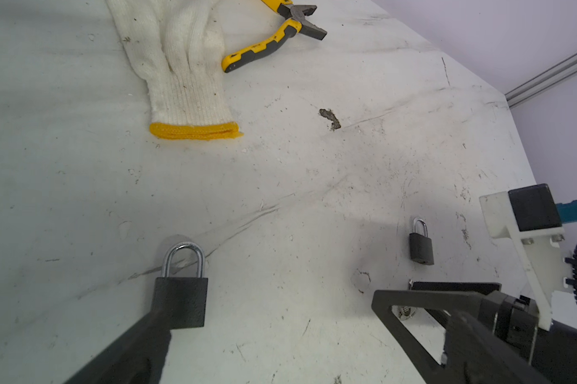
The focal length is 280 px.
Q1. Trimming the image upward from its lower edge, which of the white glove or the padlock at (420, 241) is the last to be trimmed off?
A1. the white glove

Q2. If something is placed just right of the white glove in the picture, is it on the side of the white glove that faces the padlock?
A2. yes

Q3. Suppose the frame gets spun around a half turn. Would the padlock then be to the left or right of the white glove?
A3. left

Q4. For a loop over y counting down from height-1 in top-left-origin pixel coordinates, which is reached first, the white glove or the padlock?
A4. the padlock

